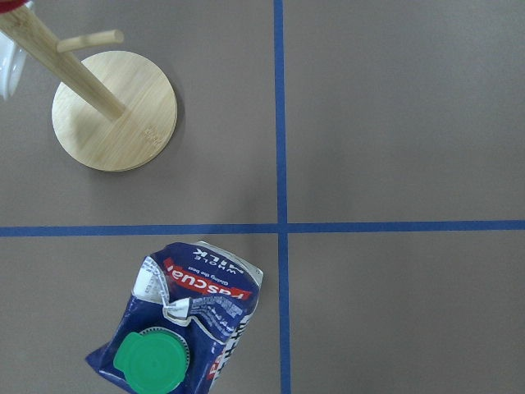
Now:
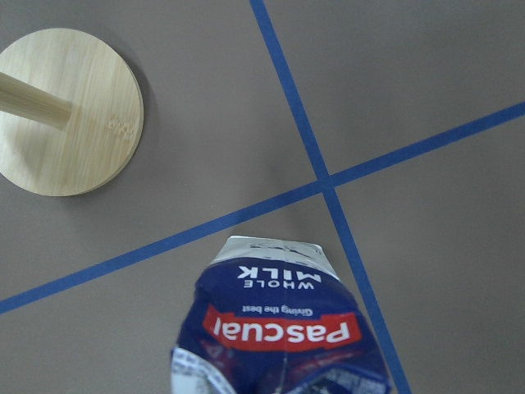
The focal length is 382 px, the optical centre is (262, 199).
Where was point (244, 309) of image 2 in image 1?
[189, 268]
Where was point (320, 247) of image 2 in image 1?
[262, 272]
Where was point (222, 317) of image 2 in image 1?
[174, 267]
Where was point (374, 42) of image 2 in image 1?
[350, 142]
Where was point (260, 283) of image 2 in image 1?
[205, 260]
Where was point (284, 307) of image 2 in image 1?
[212, 275]
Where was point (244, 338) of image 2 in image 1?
[183, 280]
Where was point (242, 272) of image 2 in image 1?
[197, 251]
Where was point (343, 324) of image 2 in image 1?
[241, 294]
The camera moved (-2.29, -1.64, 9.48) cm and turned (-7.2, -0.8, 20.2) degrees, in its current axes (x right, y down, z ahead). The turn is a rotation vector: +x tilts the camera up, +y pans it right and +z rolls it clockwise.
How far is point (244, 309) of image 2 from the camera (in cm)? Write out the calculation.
In image 1: (189, 268)
Lens distortion: small
Corrected for the turn = (189, 268) rotated by (7.2, 0.8, -20.2) degrees = (215, 240)
Parallax in y = 240 − 309 = -69 px
Pixels from centre = 240 − 199 = 41 px
Depth = (focal length × move down − pixels from centre × move ahead) / parallax = (382 × (-1.64) − 41 × 9.48) / (-69) = (-626.48 − 388.68) / (-69) = -1015.16 / (-69) = 14.7 cm
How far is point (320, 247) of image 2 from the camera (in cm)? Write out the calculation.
In image 1: (262, 272)
Lens distortion: small
Corrected for the turn = (262, 272) rotated by (7.2, 0.8, -20.2) degrees = (284, 219)
Parallax in x = 284 − 320 = -36 px
Pixels from centre = 284 − 262 = 22 px
Depth = (focal length × move right − pixels from centre × move ahead) / parallax = (382 × (-2.29) − 22 × 9.48) / (-36) = (-874.78 − 208.56) / (-36) = -1083.34 / (-36) = 30.1 cm
